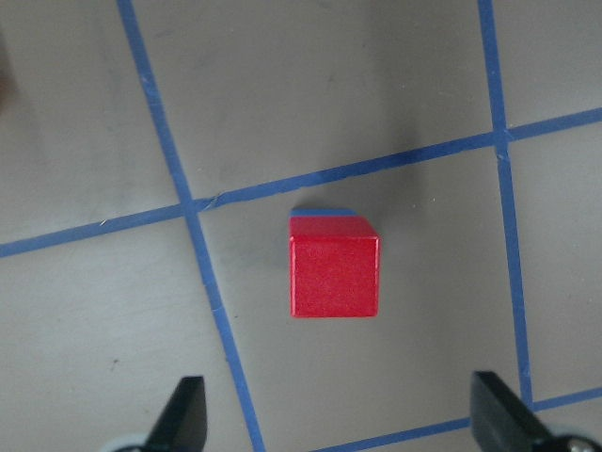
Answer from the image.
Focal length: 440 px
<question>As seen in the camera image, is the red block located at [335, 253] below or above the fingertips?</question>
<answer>above</answer>
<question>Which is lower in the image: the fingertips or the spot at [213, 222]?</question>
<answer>the fingertips</answer>
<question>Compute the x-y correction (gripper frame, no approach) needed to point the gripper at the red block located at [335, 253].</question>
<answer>right by 0.2 inches, then up by 1.3 inches</answer>
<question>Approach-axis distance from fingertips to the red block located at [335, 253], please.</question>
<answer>3.3 inches</answer>
